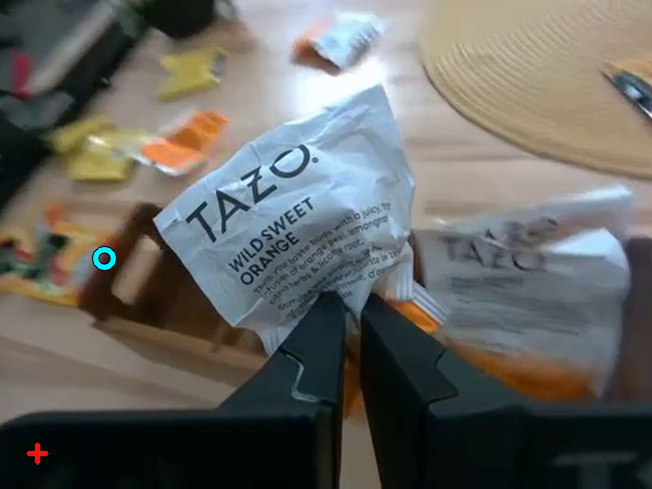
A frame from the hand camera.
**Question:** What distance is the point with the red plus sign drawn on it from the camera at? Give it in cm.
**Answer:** The camera depth at the point with the red plus sign drawn on it is 3.3cm.

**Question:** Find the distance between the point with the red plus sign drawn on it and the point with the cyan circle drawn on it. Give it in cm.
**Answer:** The estimated distance from the point with the cyan circle drawn on it to the point with the red plus sign drawn on it is 22.4cm.

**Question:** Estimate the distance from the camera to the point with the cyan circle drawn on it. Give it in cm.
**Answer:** Looking through the camera, the point with the cyan circle drawn on it is about 23.4cm away.

